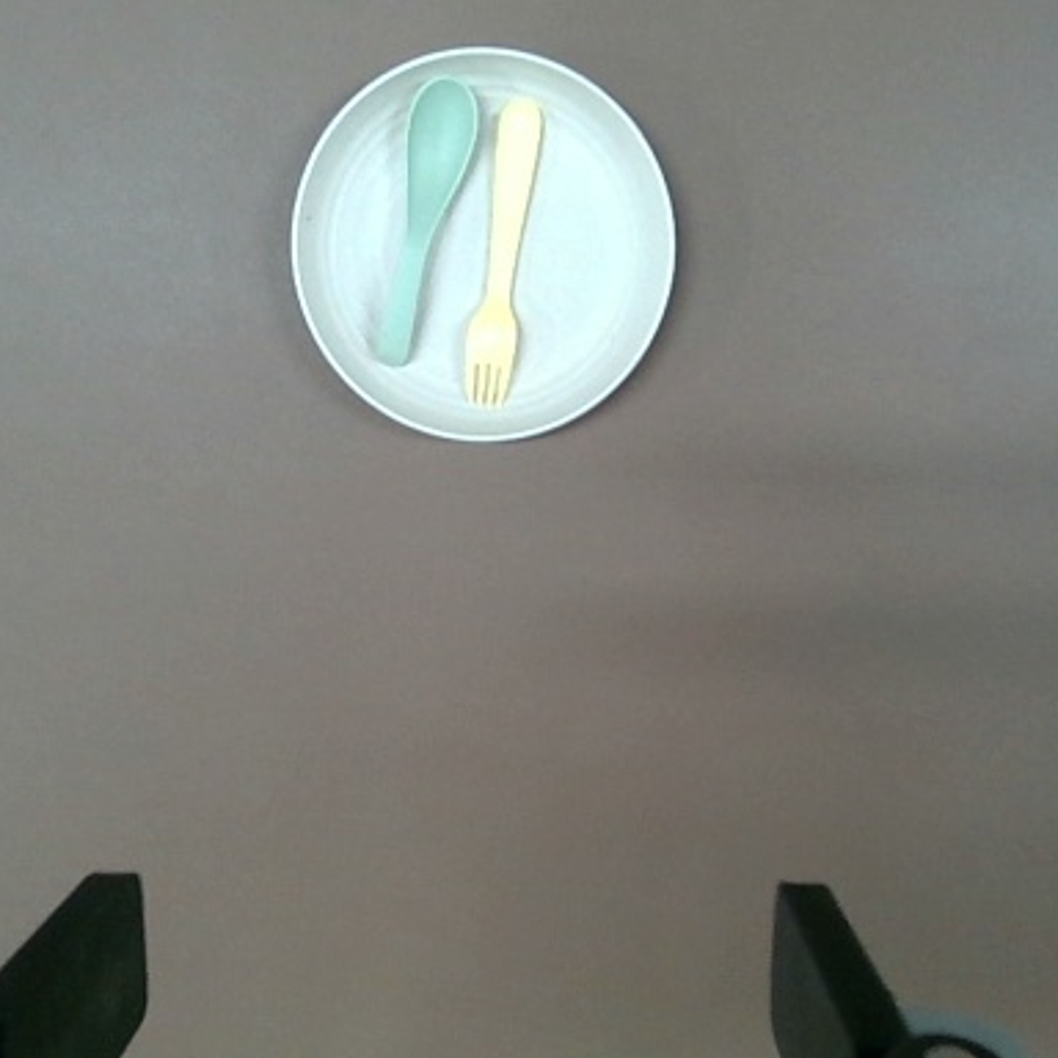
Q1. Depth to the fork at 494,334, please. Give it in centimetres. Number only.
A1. 57.6

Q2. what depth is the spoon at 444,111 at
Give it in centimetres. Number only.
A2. 54.6

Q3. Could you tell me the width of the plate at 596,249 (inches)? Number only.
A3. 7.8

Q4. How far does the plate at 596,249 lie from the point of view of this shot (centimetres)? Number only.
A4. 57.4

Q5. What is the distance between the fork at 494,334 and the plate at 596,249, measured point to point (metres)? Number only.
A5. 0.071

